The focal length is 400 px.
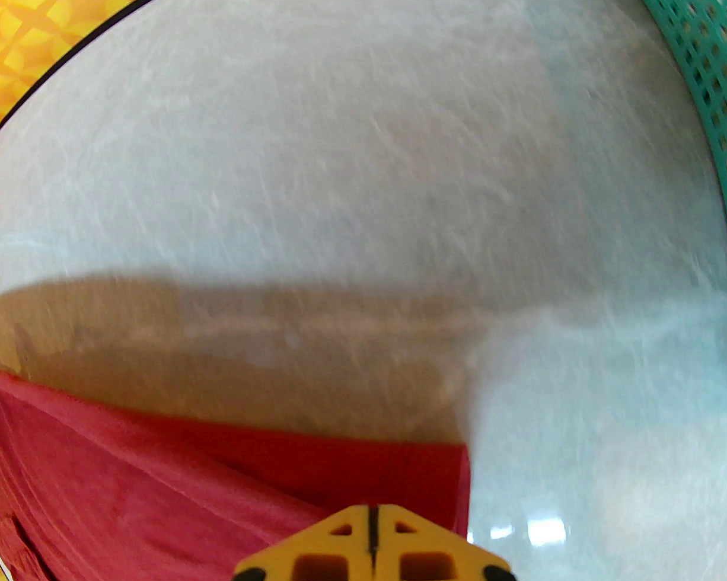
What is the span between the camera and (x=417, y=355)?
14.7 cm

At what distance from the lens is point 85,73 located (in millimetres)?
196

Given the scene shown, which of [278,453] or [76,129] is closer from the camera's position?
[278,453]

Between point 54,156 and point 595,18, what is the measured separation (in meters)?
0.337

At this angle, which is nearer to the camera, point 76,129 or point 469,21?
point 469,21

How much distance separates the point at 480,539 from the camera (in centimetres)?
14.0

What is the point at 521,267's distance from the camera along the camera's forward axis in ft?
0.459

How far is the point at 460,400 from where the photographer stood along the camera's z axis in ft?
0.472

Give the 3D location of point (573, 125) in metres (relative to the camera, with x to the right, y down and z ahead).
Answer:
(0.085, -0.069, 0.135)

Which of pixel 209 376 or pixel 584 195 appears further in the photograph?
pixel 209 376

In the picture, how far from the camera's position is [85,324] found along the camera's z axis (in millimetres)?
184

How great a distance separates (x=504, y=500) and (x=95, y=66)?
1.162 feet

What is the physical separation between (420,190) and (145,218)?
5.25 inches

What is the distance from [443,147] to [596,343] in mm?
97

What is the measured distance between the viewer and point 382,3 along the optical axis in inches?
5.98

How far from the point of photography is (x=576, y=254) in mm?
135

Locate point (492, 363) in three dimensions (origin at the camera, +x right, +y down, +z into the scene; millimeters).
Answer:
(48, 27, 142)

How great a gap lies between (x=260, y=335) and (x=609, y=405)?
14.7cm

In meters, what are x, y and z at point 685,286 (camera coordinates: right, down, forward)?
(0.135, -0.004, 0.124)

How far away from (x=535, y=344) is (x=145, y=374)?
7.01 inches

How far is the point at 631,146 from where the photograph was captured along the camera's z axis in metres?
0.129
